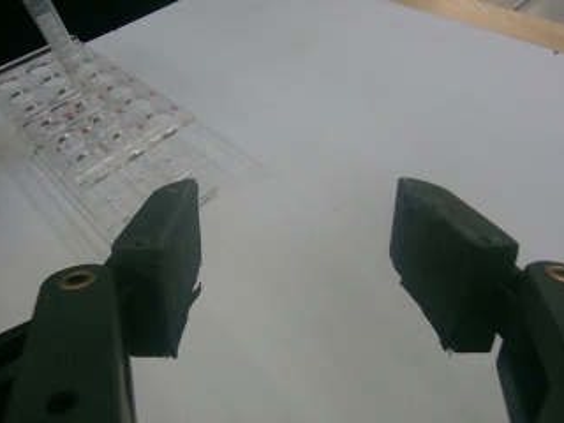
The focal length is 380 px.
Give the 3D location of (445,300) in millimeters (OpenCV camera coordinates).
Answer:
(35, 19, 84)

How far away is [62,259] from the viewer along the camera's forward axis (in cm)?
25.1

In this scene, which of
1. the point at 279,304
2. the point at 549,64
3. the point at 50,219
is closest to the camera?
the point at 279,304

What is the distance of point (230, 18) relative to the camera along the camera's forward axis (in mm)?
450

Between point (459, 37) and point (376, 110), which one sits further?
point (459, 37)

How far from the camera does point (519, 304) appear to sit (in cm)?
7.2

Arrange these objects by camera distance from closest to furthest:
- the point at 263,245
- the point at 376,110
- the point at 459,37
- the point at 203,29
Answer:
the point at 263,245 → the point at 376,110 → the point at 459,37 → the point at 203,29

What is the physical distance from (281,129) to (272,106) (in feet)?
0.11

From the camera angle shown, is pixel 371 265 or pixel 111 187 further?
pixel 111 187

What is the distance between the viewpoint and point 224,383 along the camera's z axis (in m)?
0.20

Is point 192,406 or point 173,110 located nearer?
point 192,406

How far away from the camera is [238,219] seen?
0.27m

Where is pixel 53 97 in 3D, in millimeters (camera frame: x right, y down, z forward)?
(-152, -76, 248)

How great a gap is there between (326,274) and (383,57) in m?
0.25

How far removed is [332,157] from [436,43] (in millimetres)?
197

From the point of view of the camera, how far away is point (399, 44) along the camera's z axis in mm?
391

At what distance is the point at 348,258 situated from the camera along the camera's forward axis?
0.793 ft

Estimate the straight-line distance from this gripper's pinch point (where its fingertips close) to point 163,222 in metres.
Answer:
0.04

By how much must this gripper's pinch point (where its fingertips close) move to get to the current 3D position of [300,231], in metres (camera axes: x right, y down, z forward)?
(0.007, 0.007, 0.144)

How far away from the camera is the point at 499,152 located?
29.1 centimetres

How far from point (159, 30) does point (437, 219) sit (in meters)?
0.45

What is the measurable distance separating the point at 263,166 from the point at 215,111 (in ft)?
0.27

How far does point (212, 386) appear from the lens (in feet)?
0.65

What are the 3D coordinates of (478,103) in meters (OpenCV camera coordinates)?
(0.166, -0.092, 0.328)

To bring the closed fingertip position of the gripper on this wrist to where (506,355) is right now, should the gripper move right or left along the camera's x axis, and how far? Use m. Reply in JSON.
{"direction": "right", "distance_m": 0.038}

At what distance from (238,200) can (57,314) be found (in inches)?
8.54

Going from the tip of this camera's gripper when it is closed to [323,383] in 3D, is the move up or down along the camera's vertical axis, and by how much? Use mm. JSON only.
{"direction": "down", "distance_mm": 82}
